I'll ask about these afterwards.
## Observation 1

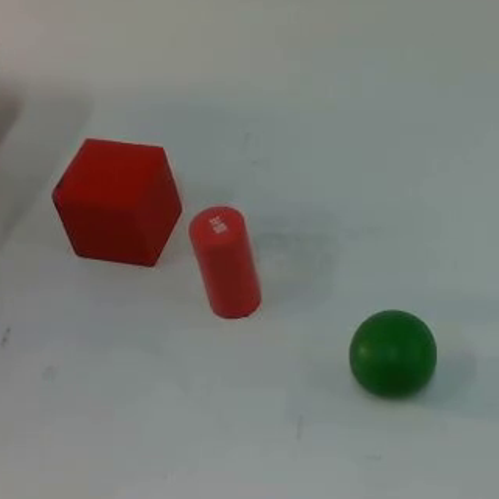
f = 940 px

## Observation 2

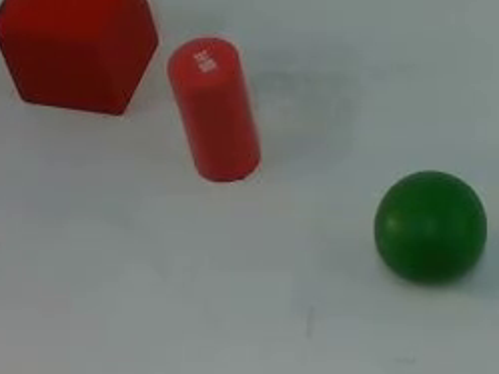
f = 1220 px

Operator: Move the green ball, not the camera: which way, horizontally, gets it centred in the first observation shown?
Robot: left
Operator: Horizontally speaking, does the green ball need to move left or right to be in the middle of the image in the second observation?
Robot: left
